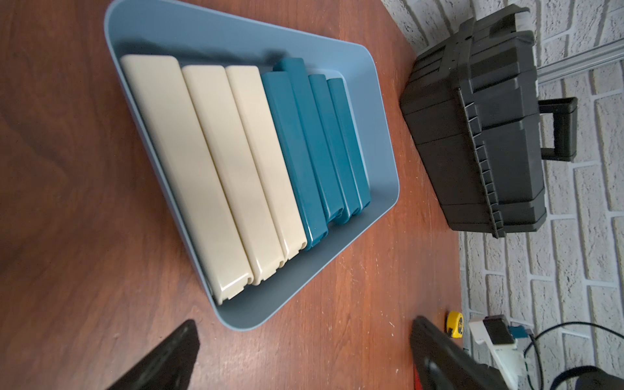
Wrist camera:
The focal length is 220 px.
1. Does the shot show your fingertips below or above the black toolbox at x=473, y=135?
below
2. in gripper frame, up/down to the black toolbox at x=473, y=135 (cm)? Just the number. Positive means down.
-0.7
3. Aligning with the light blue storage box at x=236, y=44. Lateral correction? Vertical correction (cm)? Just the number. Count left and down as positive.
(+5.6, -11.2)
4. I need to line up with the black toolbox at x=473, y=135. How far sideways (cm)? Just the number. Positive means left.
-28.8
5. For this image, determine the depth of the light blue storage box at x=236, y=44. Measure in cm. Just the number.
17.1
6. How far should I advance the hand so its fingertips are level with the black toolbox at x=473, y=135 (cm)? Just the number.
32.4
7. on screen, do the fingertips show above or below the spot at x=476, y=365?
above
